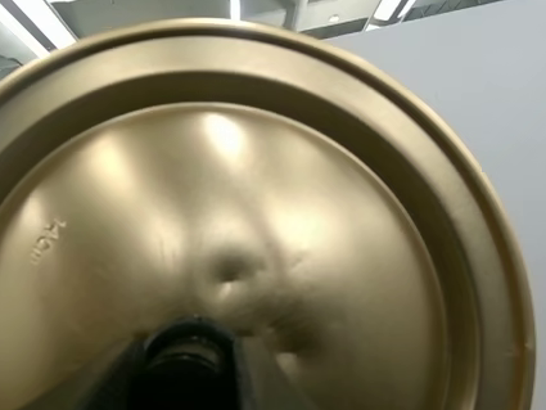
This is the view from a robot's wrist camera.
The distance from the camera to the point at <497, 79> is 0.43 m.
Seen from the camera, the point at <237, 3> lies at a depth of 3.02 m.
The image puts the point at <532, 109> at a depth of 0.42 m.
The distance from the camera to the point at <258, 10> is 3.25 m.
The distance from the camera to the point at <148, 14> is 2.77 m.
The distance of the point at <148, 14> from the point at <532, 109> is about 2.70 m.
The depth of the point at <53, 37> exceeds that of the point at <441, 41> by 2.02 m.
